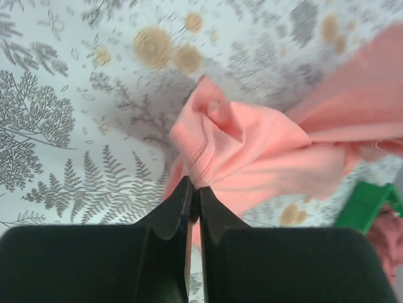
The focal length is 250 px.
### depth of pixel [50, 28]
20 cm

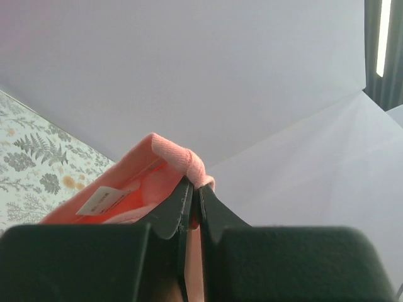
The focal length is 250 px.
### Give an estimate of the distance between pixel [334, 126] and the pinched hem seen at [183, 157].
98 cm

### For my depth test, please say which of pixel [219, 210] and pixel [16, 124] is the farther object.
Pixel [16, 124]

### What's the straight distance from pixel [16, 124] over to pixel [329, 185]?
99 cm

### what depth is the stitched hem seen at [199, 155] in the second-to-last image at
15 cm

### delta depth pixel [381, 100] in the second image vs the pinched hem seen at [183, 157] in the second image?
307 cm

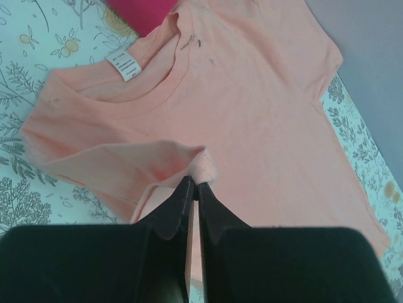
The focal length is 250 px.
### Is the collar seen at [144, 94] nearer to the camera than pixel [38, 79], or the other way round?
Pixel [38, 79]

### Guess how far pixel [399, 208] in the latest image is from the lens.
58 cm

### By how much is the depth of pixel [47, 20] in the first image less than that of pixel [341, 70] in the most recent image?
25 cm

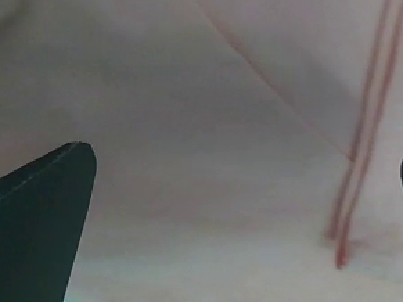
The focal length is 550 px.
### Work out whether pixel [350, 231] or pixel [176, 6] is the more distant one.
Pixel [350, 231]

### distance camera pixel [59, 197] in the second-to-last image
27 cm

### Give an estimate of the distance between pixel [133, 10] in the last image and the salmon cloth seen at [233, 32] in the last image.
3 cm

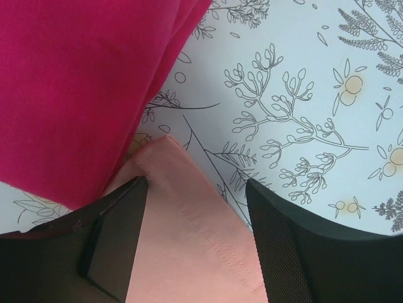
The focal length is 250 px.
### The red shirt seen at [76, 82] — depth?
11 cm

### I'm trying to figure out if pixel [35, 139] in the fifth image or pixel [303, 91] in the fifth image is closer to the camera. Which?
Pixel [35, 139] in the fifth image

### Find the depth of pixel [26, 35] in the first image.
20 cm

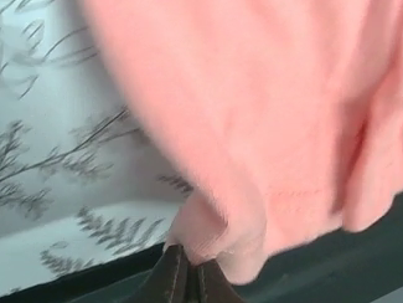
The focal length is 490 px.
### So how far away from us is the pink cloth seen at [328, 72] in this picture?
17 cm

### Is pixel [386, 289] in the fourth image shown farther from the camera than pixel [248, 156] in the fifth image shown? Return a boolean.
True

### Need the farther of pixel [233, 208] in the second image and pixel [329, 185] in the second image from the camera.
Pixel [233, 208] in the second image

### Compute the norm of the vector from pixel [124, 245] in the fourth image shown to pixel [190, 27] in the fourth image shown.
8 cm

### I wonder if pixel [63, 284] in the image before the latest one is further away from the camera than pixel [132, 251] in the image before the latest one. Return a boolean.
False

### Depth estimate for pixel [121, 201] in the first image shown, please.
28 cm

